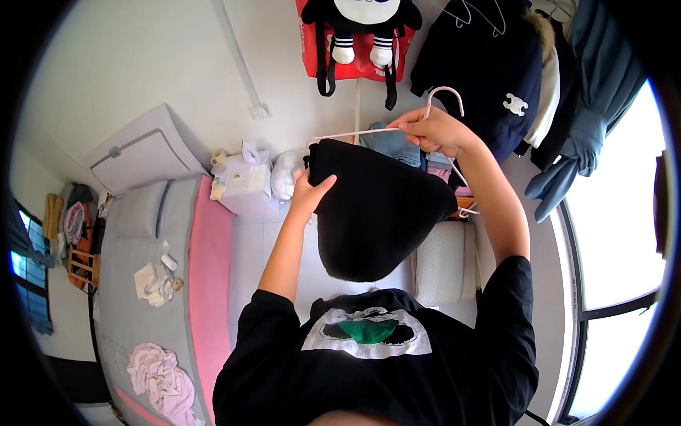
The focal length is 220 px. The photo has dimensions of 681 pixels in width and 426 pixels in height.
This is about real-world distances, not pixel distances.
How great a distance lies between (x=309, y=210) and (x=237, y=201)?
3.708 ft

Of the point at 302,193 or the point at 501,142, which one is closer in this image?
the point at 302,193

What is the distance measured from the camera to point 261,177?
129.1 centimetres

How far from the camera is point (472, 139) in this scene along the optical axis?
26.1cm

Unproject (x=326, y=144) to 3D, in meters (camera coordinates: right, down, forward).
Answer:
(-0.027, -0.119, 0.412)

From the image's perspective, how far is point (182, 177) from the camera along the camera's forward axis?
127.6cm

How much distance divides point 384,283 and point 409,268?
0.666 feet

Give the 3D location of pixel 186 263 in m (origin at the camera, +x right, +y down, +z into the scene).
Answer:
(-0.923, 0.350, 1.035)

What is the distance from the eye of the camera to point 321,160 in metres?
0.41

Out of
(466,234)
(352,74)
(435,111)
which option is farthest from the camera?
(466,234)

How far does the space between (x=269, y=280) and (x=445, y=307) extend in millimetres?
1308

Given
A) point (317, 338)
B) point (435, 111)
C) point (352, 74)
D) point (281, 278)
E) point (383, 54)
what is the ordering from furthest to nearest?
point (352, 74) → point (383, 54) → point (281, 278) → point (435, 111) → point (317, 338)

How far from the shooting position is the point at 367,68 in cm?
53.2

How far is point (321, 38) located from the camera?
1.510 feet

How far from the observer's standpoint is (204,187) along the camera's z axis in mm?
1242

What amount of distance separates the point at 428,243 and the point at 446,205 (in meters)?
1.02

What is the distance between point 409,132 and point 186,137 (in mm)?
1371

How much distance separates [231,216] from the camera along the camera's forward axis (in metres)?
1.50

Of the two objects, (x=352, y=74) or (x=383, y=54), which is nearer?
(x=383, y=54)

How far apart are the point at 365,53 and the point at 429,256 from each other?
1.21m

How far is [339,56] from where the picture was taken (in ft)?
1.49

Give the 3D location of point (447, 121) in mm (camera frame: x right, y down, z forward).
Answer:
(157, -122, 273)

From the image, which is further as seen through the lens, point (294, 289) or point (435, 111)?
point (294, 289)
